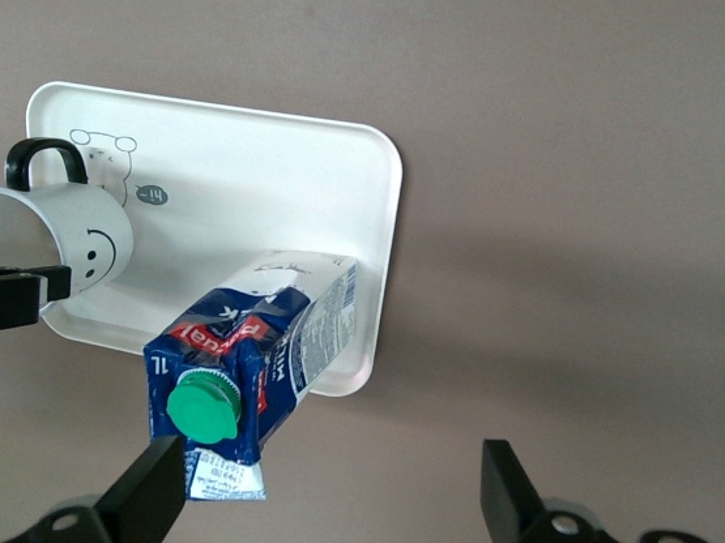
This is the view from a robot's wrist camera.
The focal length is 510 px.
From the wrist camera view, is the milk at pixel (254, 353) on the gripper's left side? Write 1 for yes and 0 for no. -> 1
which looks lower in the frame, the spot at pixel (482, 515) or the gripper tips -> the spot at pixel (482, 515)
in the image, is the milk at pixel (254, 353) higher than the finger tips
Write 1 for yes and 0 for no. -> 1
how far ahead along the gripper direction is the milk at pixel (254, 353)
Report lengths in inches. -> 3
